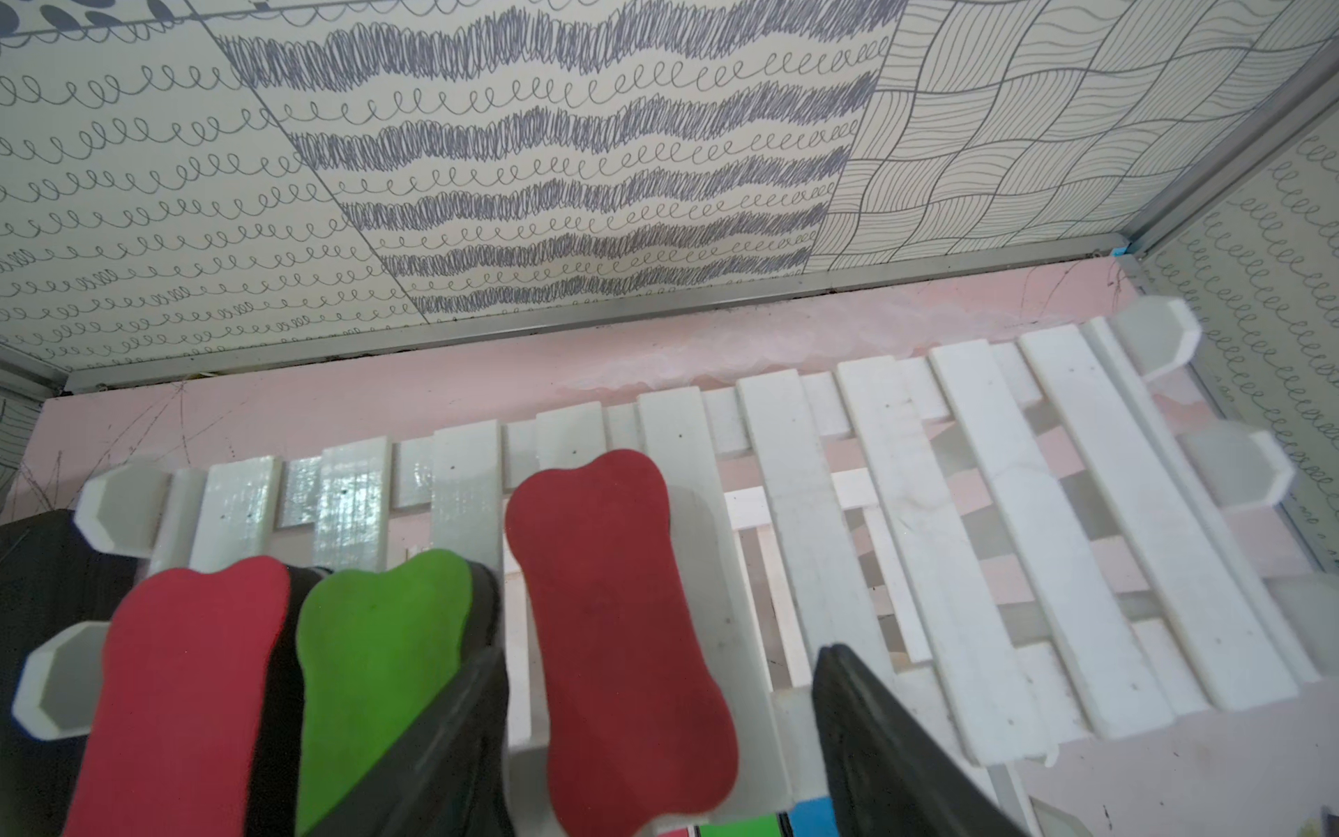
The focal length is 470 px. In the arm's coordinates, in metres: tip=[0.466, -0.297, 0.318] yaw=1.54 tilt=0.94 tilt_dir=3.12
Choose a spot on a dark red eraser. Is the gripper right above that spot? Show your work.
Dark red eraser: at (624, 631)
Going straight down, the gripper lands at: (661, 673)
Error right in the image: about -0.008 m
Error up in the image: about 0.007 m
Image right, in the arm's axes = (cos(yaw), sin(yaw)) = (cos(1.54), sin(1.54)) = (0.031, 1.000)
Image up, in the arm's axes = (-sin(yaw), cos(yaw)) = (-1.000, 0.031)
Move = error right * image right + error up * image up = -0.008 * (0.031, 1.000) + 0.007 * (-1.000, 0.031) = (-0.007, -0.008) m
Target = tip + move = (0.466, -0.297) + (-0.007, -0.008) = (0.459, -0.305) m
Length of the move = sqrt((-0.007)^2 + (-0.008)^2) = 0.011 m
Lined up (within 0.02 m)? 0.011 < 0.02, so yes
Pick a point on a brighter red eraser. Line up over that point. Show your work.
Brighter red eraser: at (174, 704)
Going straight down, the gripper lands at: (661, 673)
Error right in the image: about -0.098 m
Error up in the image: about -0.005 m
Image right, in the arm's axes = (cos(yaw), sin(yaw)) = (cos(1.54), sin(1.54)) = (0.031, 1.000)
Image up, in the arm's axes = (-sin(yaw), cos(yaw)) = (-1.000, 0.031)
Move = error right * image right + error up * image up = -0.098 * (0.031, 1.000) + (-0.005) * (-1.000, 0.031) = (0.002, -0.098) m
Target = tip + move = (0.466, -0.297) + (0.002, -0.098) = (0.468, -0.395) m
Length of the move = sqrt(0.002^2 + (-0.098)^2) = 0.098 m
Lined up before the move (within 0.02 m)? 0.098 >= 0.02, so no
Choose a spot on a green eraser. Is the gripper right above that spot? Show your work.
Green eraser: at (376, 675)
Going straight down, the gripper lands at: (661, 673)
Error right in the image: about -0.058 m
Error up in the image: about -0.001 m
Image right, in the arm's axes = (cos(yaw), sin(yaw)) = (cos(1.54), sin(1.54)) = (0.031, 1.000)
Image up, in the arm's axes = (-sin(yaw), cos(yaw)) = (-1.000, 0.031)
Move = error right * image right + error up * image up = -0.058 * (0.031, 1.000) + (-0.001) * (-1.000, 0.031) = (-0.001, -0.058) m
Target = tip + move = (0.466, -0.297) + (-0.001, -0.058) = (0.465, -0.355) m
Length of the move = sqrt((-0.001)^2 + (-0.058)^2) = 0.058 m
Lined up (within 0.02 m)? 0.058 >= 0.02, so no
